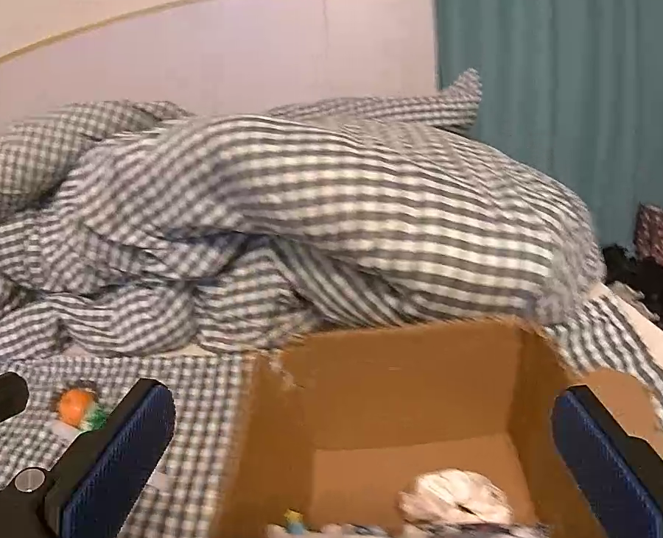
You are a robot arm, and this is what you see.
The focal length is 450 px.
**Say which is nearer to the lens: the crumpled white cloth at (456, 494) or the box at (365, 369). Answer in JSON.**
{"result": "crumpled white cloth"}

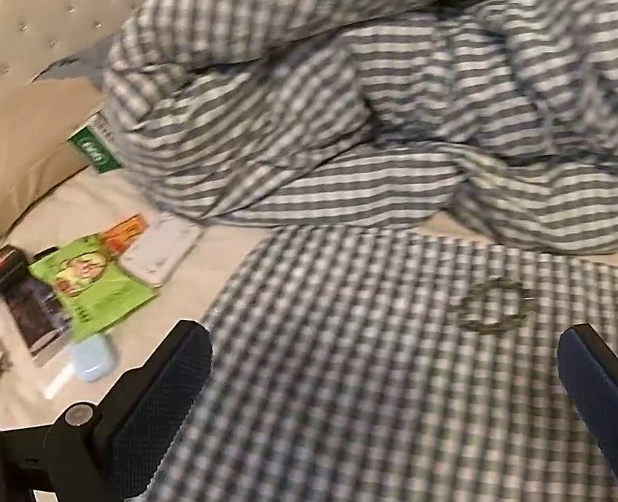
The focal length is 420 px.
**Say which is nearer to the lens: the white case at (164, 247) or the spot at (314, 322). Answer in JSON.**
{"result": "spot at (314, 322)"}

